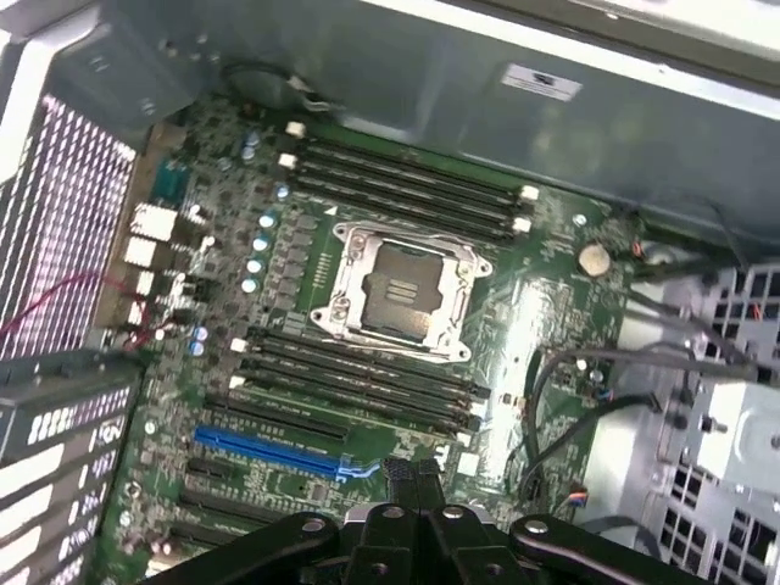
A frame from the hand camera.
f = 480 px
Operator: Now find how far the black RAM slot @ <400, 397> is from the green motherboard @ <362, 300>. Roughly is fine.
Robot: 7 cm
